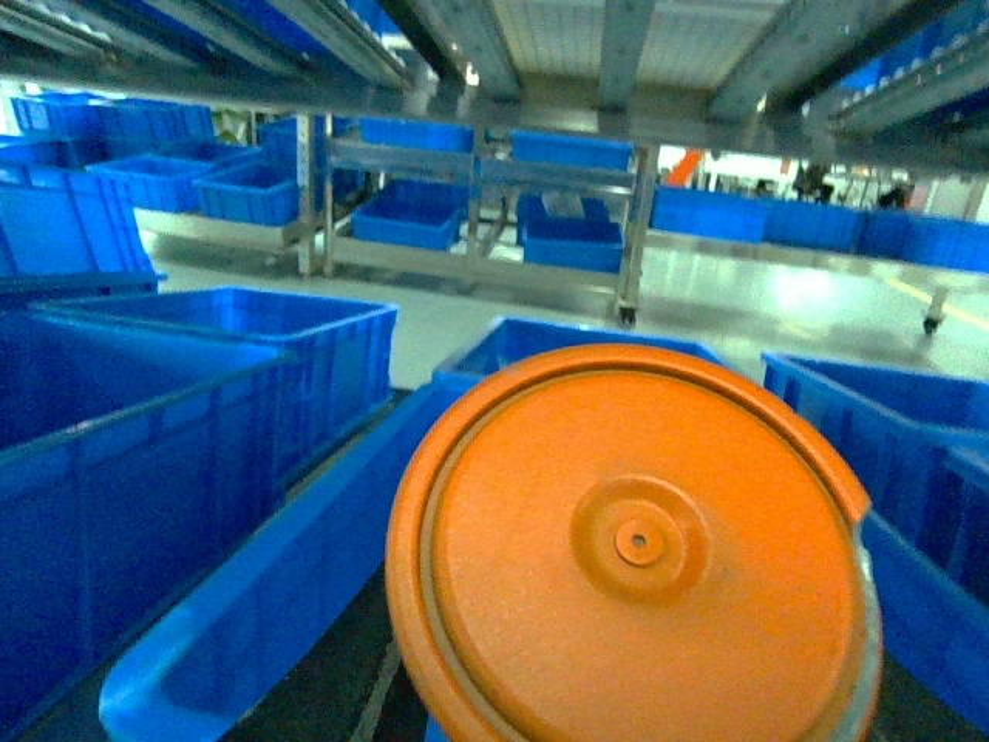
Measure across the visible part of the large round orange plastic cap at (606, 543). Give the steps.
Physical span ≈ 4.9 cm
Edges: (388, 543), (853, 543)
Span in the image = 853 - 388 = 465 px
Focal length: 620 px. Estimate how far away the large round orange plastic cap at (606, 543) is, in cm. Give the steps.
Depth = focal length × physical span / span in the image = 620 × 4.9 / 465 = 6.5 cm
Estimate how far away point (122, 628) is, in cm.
41.4
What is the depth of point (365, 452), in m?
0.390
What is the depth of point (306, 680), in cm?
6.2
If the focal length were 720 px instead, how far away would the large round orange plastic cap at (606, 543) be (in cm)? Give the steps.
Depth = focal length × physical span / span in the image = 720 × 4.9 / 465 = 7.6 cm
